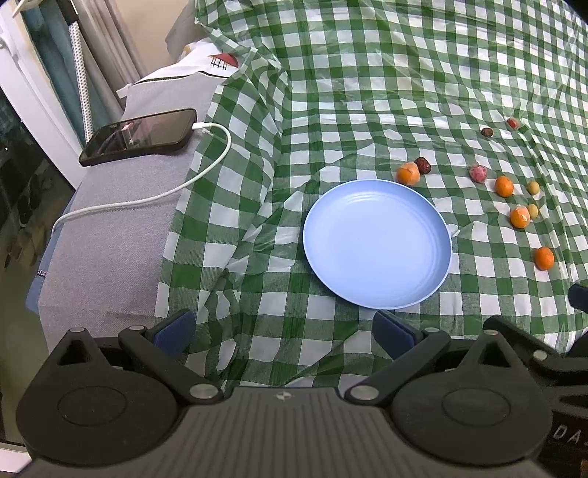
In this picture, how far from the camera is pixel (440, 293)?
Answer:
0.309 m
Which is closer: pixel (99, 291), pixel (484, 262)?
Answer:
Pixel (99, 291)
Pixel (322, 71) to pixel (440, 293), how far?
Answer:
0.510 m
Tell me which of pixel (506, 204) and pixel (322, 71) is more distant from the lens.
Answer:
Pixel (322, 71)
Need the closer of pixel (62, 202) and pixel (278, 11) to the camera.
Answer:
Pixel (278, 11)
